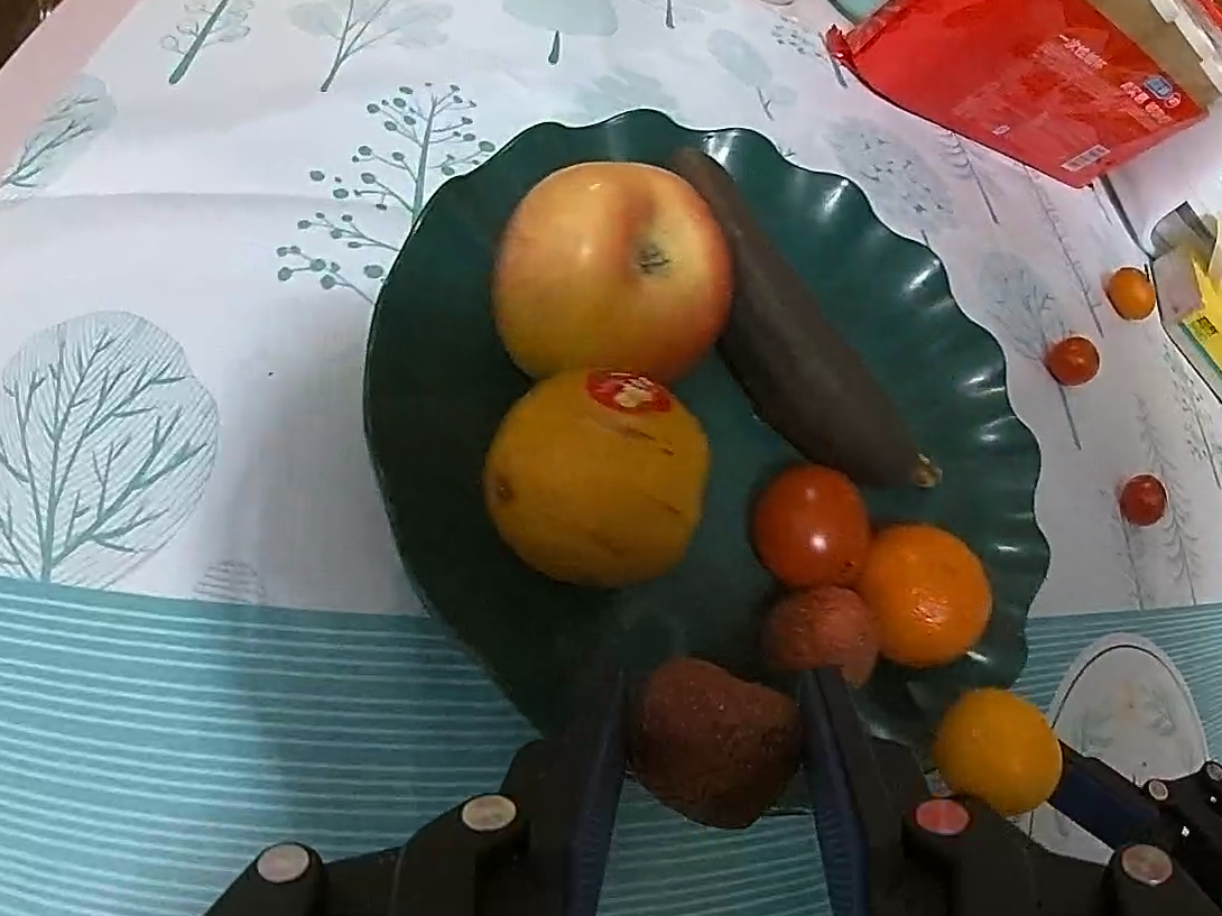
**Is it accurate to tell a viewer of this photo that the blackened banana sits on the left side of the red-yellow apple?**
no

**Would light from a torch held at the red-yellow apple have to travel left or right across the picture to reach the blackened banana?**
right

